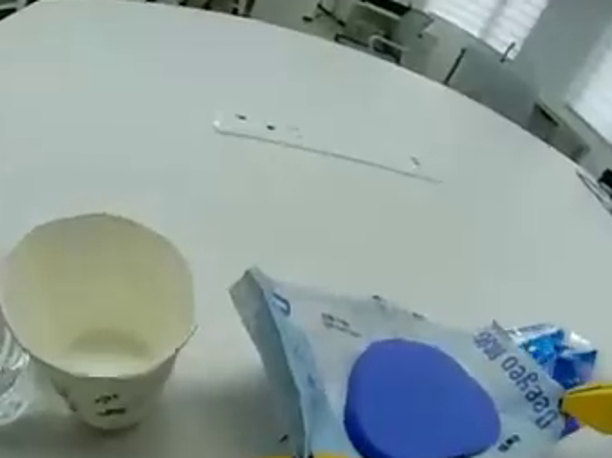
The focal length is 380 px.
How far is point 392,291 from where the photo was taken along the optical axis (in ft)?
0.953

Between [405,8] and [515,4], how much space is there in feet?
3.592

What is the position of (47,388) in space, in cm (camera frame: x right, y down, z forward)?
(-13.0, 7.4, 14.7)

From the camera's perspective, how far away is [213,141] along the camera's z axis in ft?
1.170

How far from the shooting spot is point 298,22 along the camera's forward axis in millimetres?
2944

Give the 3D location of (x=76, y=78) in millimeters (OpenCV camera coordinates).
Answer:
(-271, -193, 375)

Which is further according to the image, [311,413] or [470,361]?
[470,361]

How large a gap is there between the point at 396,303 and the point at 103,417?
218 mm

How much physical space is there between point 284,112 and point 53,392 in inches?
15.48

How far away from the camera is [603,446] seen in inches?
9.73

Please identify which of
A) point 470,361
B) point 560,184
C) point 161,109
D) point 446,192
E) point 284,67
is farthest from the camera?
point 560,184

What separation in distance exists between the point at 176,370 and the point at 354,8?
11.738 ft

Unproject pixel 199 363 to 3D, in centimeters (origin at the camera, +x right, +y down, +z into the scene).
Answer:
(-5.8, 7.1, 19.1)

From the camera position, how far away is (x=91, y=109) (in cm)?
33.5

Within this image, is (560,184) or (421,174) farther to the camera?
(560,184)

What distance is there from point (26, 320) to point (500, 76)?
2.047 metres

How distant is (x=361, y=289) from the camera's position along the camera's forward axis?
27.9cm

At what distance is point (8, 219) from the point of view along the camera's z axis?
208 millimetres

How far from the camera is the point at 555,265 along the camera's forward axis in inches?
18.19

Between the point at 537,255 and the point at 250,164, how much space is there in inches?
15.50

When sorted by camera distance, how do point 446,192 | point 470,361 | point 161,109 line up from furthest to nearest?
point 446,192 > point 161,109 > point 470,361

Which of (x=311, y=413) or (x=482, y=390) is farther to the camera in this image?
(x=482, y=390)

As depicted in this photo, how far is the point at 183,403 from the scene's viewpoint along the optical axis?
0.171 metres
